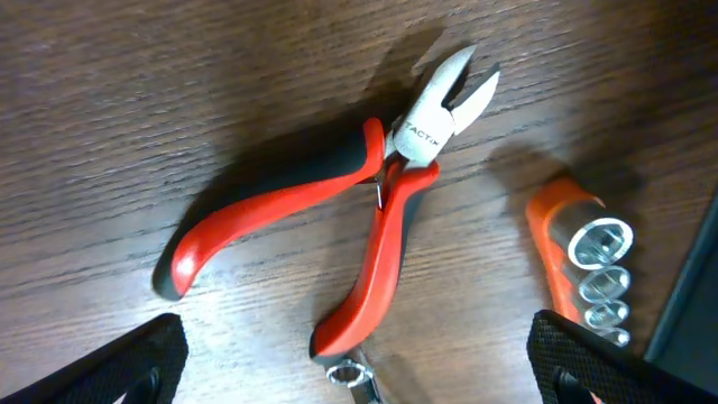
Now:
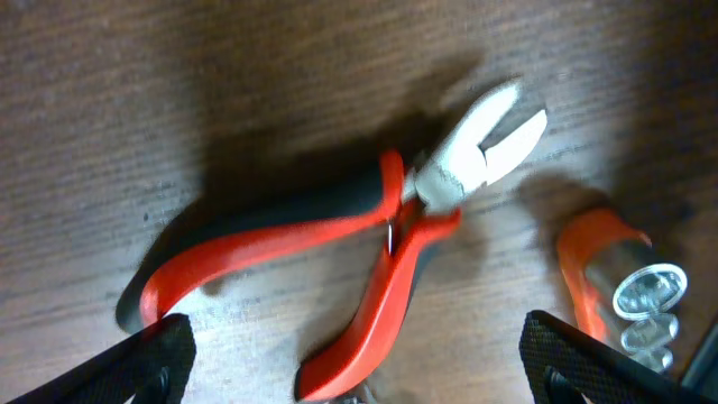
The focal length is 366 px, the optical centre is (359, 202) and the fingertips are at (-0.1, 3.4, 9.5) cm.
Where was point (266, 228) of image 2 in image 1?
[272, 192]
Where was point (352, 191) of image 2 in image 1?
[342, 153]
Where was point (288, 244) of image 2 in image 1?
[291, 204]
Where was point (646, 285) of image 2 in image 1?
[603, 243]
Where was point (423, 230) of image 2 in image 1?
[406, 183]
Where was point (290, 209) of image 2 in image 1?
[292, 172]
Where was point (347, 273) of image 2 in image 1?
[343, 237]
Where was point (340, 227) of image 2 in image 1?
[334, 185]
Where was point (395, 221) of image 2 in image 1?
[383, 183]
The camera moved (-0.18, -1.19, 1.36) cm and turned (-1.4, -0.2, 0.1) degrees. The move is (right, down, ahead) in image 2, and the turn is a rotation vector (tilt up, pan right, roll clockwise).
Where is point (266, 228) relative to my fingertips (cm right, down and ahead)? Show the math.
Same point in image 1: (272, 192)
Lens distortion: small
With the camera's turn undone = (272, 192) rotated by (1.4, 0.2, -0.1) degrees = (273, 183)
Shift in y = 183 - 228 = -45 px
Pixels from centre = 183 - 202 = -19 px
Depth = (focal length * move down - pixels from centre * move ahead) / shift = (366 * (-1.19) - (-19) * 1.36) / (-45) = (-435.54 - (-25.84)) / (-45) = -409.7 / (-45) = 9.1 cm
Right of the camera = (x - centre x) * depth / focal length = (266 - 359) * 9.1 / 366 = -2.3 cm
Down from the camera = (y - centre y) * depth / focal length = (228 - 202) * 9.1 / 366 = 0.6 cm
Offset = (right, down, depth) - fingertips = (-2.3, 0.6, 9.1) - (-0.1, 3.4, 9.5) = (-2.2, -2.8, -0.4) cm
Is that point where the fingertips would close? no
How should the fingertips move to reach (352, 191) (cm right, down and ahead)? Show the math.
Same point in image 1: (342, 153)
Lens distortion: small
With the camera's turn undone = (342, 153) rotated by (1.4, 0.2, -0.1) degrees = (343, 144)
Shift in y = 144 - 191 = -47 px
Pixels from centre = 144 - 202 = -58 px
Depth = (focal length * move down - pixels from centre * move ahead) / shift = (366 * (-1.19) - (-58) * 1.36) / (-47) = (-435.54 - (-78.88)) / (-47) = -356.66 / (-47) = 7.6 cm
Right of the camera = (x - centre x) * depth / focal length = (352 - 359) * 7.6 / 366 = -0.1 cm
Down from the camera = (y - centre y) * depth / focal length = (191 - 202) * 7.6 / 366 = -0.2 cm
Offset = (right, down, depth) - fingertips = (-0.1, -0.2, 7.6) - (-0.1, 3.4, 9.5) = (0.0, -3.6, -1.9) cm
Is that point where the fingertips would close? no
